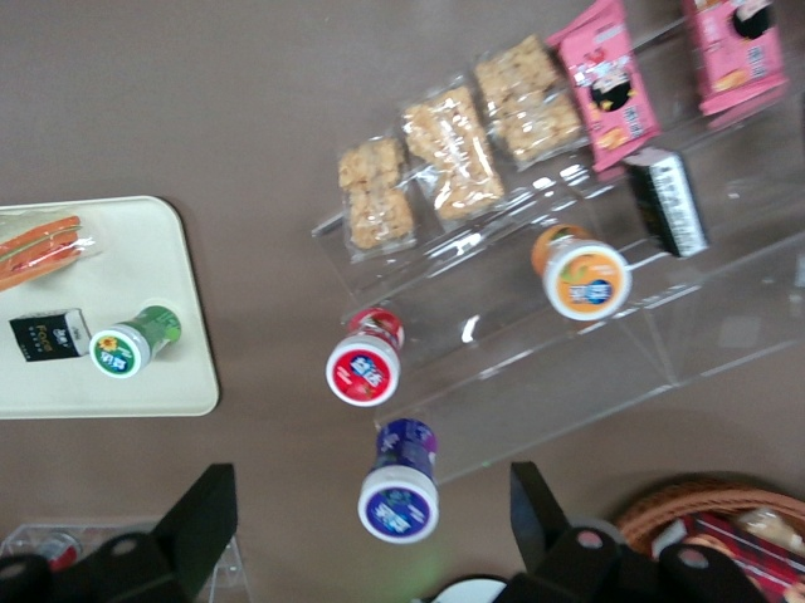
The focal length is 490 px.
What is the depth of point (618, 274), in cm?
32.7
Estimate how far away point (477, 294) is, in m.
0.515
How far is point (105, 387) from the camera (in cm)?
59.8
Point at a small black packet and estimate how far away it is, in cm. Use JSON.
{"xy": [52, 334], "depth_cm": 54.7}
